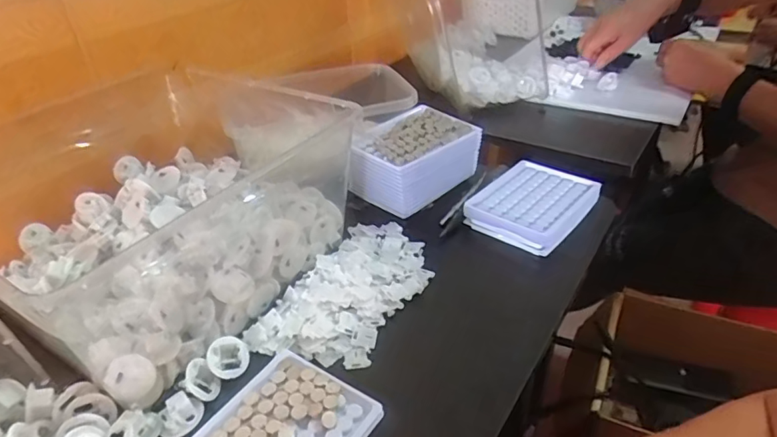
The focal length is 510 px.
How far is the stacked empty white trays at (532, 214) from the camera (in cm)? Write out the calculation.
Edge pixels: (463, 222), (601, 185)
True size ≈ 15.7 cm
Apparent size = √((601 - 463)² + (222 - 185)²) = 143 px
Distance from the camera = focal length · true size / apparent size = 510 · 15.7 / 143 = 56.0 cm
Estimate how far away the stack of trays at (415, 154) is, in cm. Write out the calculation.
Edge pixels: (351, 192), (480, 128)
True size ≈ 16.9 cm
Apparent size = √((480 - 351)² + (192 - 128)²) = 144 px
Distance from the camera = focal length · true size / apparent size = 510 · 16.9 / 144 = 59.9 cm
